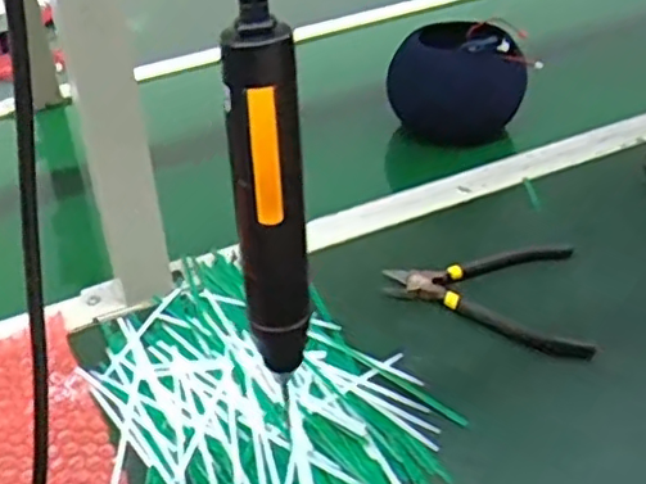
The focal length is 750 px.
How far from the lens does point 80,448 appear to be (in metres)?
0.47

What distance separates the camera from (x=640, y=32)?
1.11 metres

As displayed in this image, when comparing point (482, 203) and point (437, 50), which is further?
point (437, 50)

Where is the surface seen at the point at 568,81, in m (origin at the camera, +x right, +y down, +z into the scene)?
(0.374, -0.249, 1.224)

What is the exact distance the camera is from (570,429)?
522mm

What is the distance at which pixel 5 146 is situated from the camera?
93.4 cm

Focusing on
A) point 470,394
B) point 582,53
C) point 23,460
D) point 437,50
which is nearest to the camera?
point 23,460

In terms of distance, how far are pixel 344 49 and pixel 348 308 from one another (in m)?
0.64

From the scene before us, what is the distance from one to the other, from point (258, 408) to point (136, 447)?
0.271 ft

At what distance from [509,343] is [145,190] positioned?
11.29 inches

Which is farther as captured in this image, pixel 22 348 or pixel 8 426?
pixel 22 348

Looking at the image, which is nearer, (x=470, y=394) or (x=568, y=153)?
(x=470, y=394)

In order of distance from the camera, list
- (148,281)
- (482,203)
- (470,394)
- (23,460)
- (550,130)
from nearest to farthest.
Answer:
(23,460) < (470,394) < (148,281) < (482,203) < (550,130)

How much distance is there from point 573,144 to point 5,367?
0.60 meters

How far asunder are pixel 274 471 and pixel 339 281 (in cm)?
19.9

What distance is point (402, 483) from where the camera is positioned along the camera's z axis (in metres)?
0.46

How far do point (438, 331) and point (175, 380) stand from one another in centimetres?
19.7

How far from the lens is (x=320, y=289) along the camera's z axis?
603mm

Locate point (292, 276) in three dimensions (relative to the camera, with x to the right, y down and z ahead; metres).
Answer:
(-0.016, 0.018, 0.384)

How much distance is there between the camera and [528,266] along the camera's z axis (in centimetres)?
62.6

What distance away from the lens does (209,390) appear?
50.8 cm

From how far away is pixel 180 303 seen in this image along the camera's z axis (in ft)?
1.94

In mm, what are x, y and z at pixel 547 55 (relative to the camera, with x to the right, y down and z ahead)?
(330, -278, 1176)
